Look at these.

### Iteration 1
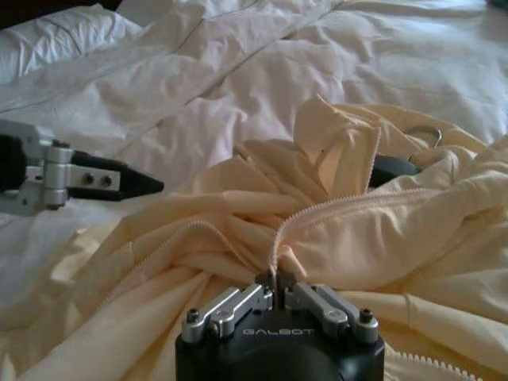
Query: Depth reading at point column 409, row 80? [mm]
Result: 505
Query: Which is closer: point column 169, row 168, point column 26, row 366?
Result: point column 26, row 366
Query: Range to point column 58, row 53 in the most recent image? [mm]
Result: 817
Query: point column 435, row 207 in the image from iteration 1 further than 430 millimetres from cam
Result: no

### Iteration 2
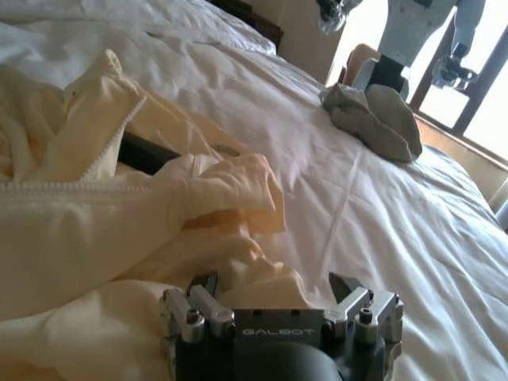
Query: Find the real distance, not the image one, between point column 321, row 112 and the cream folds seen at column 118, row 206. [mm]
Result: 790
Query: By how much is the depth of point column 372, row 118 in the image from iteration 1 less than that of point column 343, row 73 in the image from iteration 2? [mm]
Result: 2483
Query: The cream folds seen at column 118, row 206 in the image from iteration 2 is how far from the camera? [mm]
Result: 184

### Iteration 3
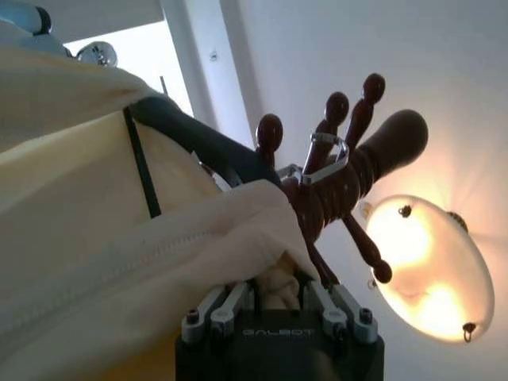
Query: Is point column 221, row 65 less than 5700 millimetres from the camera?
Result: yes
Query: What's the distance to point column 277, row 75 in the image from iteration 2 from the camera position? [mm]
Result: 982
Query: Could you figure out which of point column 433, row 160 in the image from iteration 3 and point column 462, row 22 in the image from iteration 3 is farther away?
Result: point column 433, row 160 in the image from iteration 3

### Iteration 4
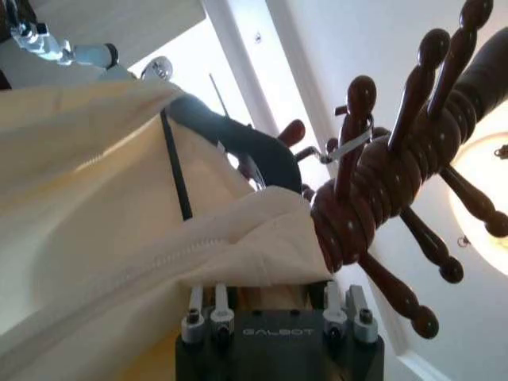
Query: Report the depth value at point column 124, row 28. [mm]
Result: 2982
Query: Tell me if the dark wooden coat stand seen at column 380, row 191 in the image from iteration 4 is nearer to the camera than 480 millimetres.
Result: yes
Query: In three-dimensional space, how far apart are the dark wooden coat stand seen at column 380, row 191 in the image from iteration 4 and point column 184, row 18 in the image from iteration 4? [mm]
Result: 3497
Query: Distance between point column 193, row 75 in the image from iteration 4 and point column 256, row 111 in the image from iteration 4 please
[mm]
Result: 1425
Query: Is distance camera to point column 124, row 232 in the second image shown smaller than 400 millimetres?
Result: yes
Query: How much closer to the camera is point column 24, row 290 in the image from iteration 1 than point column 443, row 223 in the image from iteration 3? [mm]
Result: 780
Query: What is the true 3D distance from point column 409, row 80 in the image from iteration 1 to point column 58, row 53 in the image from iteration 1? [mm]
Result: 999
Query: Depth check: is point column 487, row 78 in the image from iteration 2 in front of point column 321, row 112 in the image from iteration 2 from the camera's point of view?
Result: no
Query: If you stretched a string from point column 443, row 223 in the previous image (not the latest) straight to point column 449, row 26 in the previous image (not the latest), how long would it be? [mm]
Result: 730
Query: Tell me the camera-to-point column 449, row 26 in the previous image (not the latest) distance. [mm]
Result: 1242
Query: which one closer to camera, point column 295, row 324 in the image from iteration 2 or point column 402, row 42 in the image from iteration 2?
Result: point column 295, row 324 in the image from iteration 2
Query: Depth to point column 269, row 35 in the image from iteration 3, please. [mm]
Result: 2192
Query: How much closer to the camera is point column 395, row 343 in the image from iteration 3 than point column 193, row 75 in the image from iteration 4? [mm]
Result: 2187
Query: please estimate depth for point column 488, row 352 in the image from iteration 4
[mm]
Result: 1861
